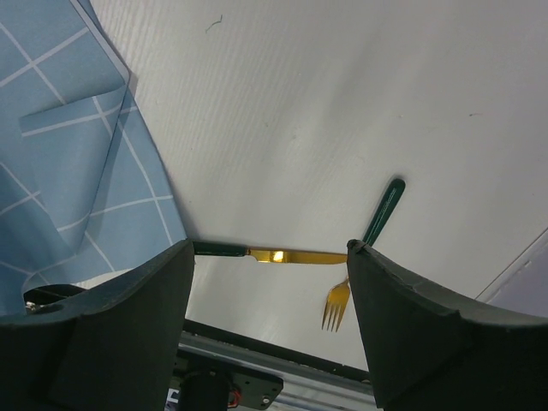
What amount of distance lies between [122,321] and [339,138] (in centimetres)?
24.2

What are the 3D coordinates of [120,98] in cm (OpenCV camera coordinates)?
(-12.3, -8.7, 26.6)

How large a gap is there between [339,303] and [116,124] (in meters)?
0.291

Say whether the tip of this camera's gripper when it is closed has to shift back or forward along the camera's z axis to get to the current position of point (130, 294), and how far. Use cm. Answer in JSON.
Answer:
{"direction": "back", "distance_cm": 6.4}

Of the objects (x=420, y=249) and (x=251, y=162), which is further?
(x=420, y=249)

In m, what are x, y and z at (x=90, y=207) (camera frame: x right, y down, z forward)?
(-0.171, 0.001, 0.309)

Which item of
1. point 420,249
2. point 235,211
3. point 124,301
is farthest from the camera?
point 420,249

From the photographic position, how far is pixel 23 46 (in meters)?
0.248

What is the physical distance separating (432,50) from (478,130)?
82 mm

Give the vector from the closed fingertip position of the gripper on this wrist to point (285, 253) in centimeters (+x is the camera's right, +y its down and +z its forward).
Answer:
(1.4, 3.2, 19.7)

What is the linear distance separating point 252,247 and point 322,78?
0.174 meters

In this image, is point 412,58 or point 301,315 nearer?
point 412,58

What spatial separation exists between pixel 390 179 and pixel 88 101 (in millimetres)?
265

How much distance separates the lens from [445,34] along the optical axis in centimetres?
24.7

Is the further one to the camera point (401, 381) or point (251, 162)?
point (251, 162)

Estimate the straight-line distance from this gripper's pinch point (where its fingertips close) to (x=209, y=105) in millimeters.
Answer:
166

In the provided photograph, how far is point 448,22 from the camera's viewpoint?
0.796ft

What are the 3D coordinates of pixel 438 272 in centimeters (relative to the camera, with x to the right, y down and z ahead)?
(18.0, 7.2, 36.2)

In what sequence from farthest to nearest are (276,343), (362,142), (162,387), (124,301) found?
(276,343), (362,142), (162,387), (124,301)

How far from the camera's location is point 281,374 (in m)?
0.449

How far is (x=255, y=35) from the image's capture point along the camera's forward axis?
24.7 cm

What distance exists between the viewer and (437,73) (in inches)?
10.24

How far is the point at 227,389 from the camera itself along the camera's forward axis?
1.370 ft

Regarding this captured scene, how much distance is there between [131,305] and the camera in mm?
84

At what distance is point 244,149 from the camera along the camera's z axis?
291 mm

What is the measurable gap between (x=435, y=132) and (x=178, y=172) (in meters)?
0.227

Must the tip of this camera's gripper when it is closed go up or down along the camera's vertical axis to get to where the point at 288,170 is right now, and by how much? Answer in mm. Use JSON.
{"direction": "up", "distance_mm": 49}
